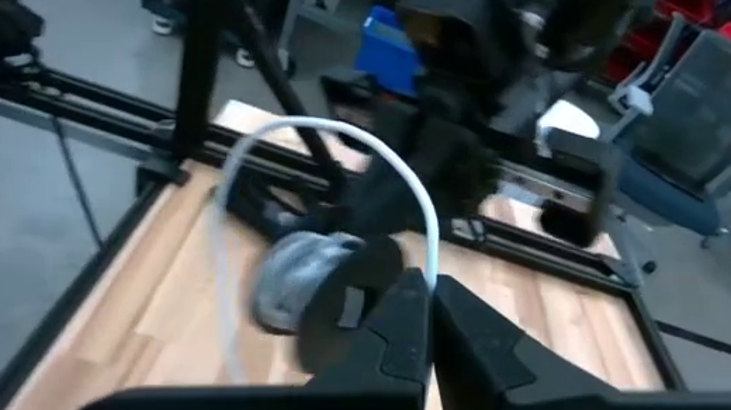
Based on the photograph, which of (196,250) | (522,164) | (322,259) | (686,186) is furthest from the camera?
(686,186)

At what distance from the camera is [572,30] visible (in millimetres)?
240

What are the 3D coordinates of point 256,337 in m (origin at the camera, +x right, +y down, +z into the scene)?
(-0.110, 0.135, 0.465)

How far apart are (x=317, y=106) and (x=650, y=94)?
157.9 cm

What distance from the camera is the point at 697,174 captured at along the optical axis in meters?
2.034

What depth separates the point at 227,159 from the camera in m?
0.630

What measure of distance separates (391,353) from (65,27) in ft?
8.428

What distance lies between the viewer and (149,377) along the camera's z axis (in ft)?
1.319

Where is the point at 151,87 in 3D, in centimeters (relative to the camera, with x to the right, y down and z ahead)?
(-91.2, -50.0, 198.3)

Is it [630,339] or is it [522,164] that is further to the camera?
[630,339]

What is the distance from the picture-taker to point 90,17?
2229 millimetres

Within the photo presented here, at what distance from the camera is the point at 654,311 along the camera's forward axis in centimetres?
212.2

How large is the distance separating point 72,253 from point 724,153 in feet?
8.465

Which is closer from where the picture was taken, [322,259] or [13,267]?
[322,259]

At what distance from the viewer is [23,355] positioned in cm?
38.3

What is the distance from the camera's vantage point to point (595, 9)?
0.228 meters

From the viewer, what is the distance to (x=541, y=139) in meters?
0.206

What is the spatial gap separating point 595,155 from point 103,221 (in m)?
1.537

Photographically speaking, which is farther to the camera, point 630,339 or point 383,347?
point 630,339

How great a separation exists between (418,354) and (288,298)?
0.123 metres

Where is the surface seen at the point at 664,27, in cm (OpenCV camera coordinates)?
(257.4, -153.2, 379.8)

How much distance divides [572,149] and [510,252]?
534 mm

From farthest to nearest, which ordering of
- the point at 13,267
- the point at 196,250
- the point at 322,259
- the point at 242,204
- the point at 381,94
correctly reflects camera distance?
the point at 13,267, the point at 242,204, the point at 196,250, the point at 381,94, the point at 322,259
